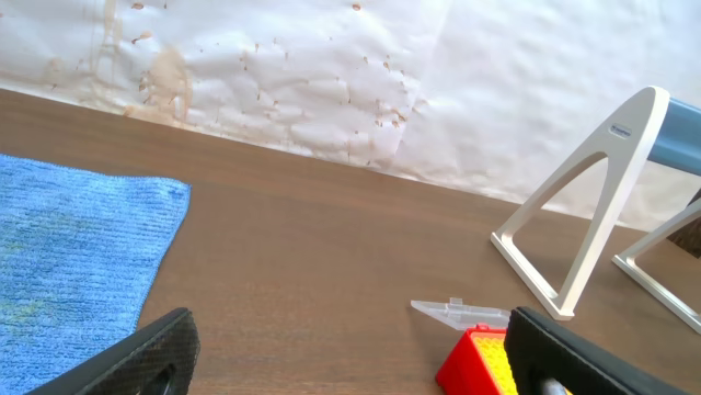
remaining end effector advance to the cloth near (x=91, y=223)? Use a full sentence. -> Depth-wise, along the approach, the cloth near (x=91, y=223) lies in front of the fingers by 7.9 inches.
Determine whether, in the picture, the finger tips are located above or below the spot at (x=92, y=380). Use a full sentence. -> In the picture, the finger tips are above the spot at (x=92, y=380).
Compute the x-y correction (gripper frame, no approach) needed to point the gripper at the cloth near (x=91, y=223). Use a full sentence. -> To center the cloth near (x=91, y=223) on the tool axis, the gripper moves 9.9 inches left and 3.7 inches down.
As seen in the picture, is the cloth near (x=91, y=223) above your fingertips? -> Yes.
